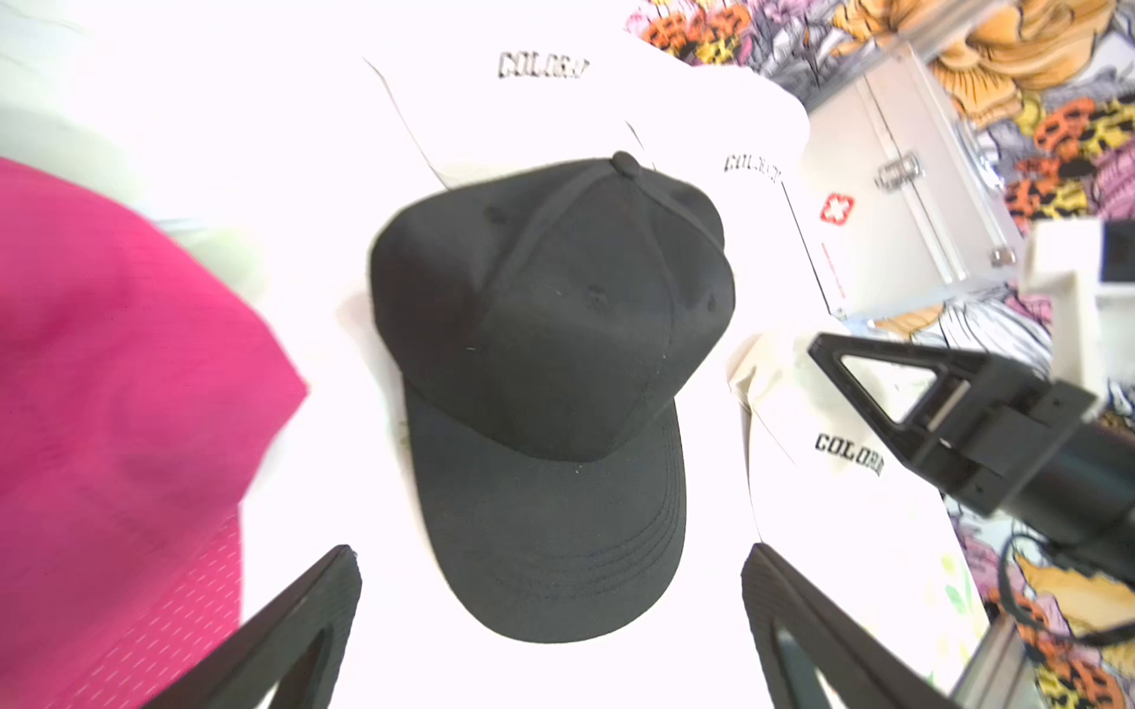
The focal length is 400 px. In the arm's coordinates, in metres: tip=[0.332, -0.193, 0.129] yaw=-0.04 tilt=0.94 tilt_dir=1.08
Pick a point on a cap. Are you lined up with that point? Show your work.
Cap: at (553, 279)
Going straight down, the gripper lands at: (431, 532)
Gap right in the picture ≈ 0.015 m
Gap up in the picture ≈ 0.090 m
Picture right, in the arm's axes = (cos(yaw), sin(yaw)) = (cos(-0.04), sin(-0.04)) = (0.999, -0.040)
Picture up, in the arm's axes = (-sin(yaw), cos(yaw)) = (0.040, 0.999)
Move = gap right * picture right + gap up * picture up = 0.015 * (0.999, -0.040) + 0.090 * (0.040, 0.999) = (0.019, 0.089) m
Target = tip + move = (0.332, -0.193) + (0.019, 0.089) = (0.351, -0.104) m
Length of the move = sqrt(0.019^2 + 0.089^2) = 0.091 m
Lined up (within 0.02 m)? 0.091 >= 0.02, so no
